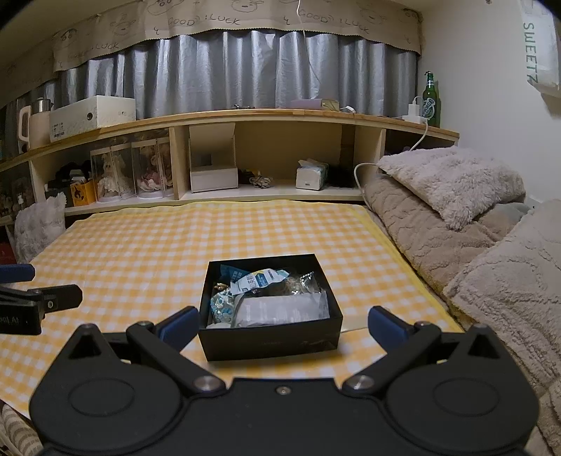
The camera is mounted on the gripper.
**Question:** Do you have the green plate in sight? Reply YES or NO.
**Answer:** NO

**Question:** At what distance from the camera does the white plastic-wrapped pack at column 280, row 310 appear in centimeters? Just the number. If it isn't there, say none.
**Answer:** 36.5

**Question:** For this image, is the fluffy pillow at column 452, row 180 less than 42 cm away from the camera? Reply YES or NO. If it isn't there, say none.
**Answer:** NO

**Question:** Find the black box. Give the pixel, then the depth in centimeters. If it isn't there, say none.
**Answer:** column 270, row 338, 33.2 cm

